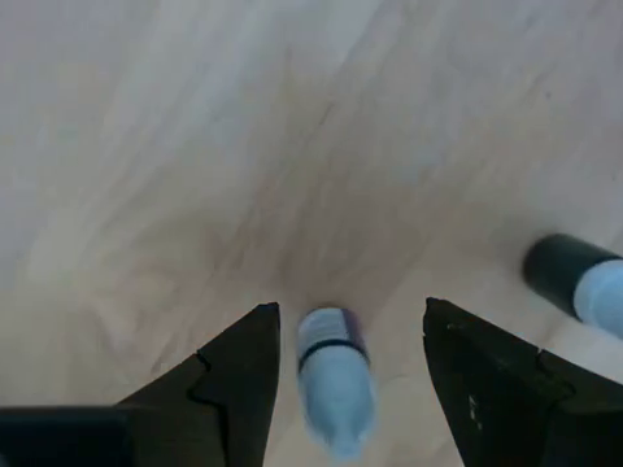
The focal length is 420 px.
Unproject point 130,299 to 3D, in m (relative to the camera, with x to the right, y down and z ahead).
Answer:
(-0.054, 0.020, 0.125)

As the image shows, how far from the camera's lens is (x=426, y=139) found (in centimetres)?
11.6

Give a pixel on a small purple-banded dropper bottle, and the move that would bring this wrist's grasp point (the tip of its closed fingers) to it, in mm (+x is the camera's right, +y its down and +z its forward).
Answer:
(332, 376), offset (-5, 11, -20)

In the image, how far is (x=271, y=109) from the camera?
0.113 meters

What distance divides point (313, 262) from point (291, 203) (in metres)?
0.019

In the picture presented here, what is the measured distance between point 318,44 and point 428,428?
0.124m

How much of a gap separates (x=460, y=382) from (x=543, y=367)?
0.81 inches

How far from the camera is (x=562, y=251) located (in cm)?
11.2

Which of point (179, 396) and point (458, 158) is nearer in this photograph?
point (179, 396)

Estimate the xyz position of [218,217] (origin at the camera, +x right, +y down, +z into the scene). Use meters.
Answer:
(-0.026, -0.005, 0.119)

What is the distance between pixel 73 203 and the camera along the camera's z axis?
0.117 m

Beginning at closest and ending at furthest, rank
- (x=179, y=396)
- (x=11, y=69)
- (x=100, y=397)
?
1. (x=179, y=396)
2. (x=11, y=69)
3. (x=100, y=397)

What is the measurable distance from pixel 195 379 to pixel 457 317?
5.7cm

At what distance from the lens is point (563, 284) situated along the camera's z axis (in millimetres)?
104

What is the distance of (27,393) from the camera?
0.131m

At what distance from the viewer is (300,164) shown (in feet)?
0.382

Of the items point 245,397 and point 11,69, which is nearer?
point 245,397

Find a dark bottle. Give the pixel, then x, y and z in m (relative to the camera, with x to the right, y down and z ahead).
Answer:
[618,286], at (0.067, 0.012, 0.092)

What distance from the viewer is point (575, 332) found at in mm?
132
